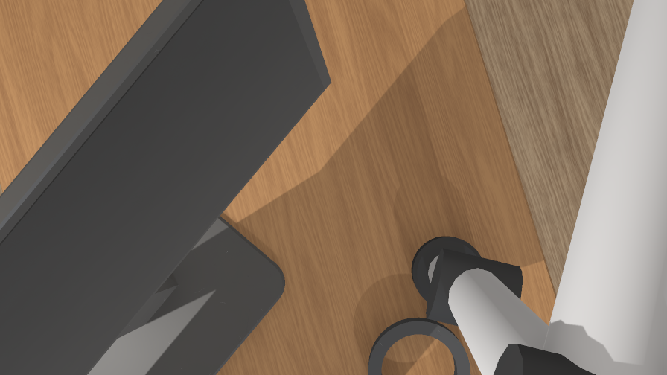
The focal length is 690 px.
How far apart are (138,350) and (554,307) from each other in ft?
1.873

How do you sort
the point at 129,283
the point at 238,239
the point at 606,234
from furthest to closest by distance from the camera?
the point at 238,239 → the point at 129,283 → the point at 606,234

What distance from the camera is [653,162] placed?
0.256 meters

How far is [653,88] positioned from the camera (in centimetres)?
27.2

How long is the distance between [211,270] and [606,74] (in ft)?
3.989

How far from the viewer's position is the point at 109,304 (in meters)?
0.474

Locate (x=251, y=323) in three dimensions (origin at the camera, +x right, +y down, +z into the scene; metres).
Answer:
(-0.086, 0.141, 0.723)

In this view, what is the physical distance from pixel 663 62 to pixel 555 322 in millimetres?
115

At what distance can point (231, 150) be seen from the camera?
18.06 inches

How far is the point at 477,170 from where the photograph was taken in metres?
0.725

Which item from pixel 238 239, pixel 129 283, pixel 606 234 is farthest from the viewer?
pixel 238 239

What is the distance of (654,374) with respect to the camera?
0.226 metres

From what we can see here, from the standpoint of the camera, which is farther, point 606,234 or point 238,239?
point 238,239

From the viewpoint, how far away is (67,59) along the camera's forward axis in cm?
75.5

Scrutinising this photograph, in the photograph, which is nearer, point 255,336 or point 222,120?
point 222,120

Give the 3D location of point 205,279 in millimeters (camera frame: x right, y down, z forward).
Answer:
(-135, 96, 728)

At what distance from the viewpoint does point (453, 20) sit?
732mm

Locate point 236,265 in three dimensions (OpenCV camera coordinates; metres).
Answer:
(-0.102, 0.081, 0.726)

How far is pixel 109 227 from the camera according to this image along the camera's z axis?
0.353 meters

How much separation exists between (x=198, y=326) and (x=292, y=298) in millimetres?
103

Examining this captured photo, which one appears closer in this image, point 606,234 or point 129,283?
point 606,234

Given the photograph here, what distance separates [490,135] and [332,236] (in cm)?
19.7

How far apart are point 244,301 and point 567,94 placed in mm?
1144
